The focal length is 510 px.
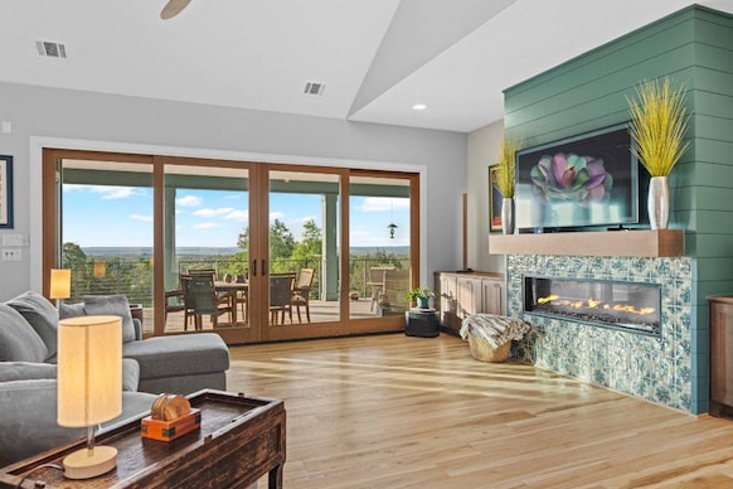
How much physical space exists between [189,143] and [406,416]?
4.02m

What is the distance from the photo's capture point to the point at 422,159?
23.1 ft

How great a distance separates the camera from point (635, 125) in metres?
3.89

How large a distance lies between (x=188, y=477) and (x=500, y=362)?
418 centimetres

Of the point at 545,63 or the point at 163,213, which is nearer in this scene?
the point at 545,63

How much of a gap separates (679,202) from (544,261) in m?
1.45

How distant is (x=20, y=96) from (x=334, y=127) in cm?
339

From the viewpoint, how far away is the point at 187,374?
3.67 meters

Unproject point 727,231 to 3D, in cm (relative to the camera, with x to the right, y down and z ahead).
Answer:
(262, -10, 370)

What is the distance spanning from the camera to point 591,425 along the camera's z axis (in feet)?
11.1

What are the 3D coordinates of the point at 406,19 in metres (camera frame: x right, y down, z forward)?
(0.38, -2.16, 4.90)

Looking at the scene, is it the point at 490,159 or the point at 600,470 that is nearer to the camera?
the point at 600,470

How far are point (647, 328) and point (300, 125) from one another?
174 inches

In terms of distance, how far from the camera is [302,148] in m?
6.40

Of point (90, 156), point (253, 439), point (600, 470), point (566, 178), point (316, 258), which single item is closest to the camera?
point (253, 439)

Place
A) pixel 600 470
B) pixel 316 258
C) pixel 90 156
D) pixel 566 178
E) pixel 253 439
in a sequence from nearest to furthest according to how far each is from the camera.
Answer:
pixel 253 439, pixel 600 470, pixel 566 178, pixel 90 156, pixel 316 258

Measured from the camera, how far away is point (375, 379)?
456 cm

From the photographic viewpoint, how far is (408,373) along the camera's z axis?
478 cm

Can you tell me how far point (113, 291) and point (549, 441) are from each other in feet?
15.6

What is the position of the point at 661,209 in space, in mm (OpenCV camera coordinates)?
(2076, -243, 3576)

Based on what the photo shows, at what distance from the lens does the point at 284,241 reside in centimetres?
643

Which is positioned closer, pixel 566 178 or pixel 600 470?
pixel 600 470

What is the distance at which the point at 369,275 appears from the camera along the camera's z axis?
6.94 metres
